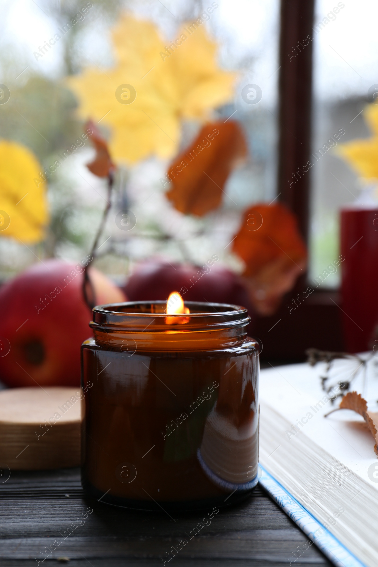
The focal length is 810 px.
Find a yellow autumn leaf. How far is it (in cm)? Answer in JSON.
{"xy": [153, 88], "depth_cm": 51.0}
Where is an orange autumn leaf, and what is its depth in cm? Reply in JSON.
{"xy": [205, 168], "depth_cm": 46.4}
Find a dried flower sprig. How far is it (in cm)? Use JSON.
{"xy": [330, 362], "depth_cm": 39.1}
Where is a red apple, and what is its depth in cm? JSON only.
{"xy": [187, 283], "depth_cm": 47.4}
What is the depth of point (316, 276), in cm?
61.4
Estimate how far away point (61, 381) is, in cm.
43.4
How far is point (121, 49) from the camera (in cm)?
50.8
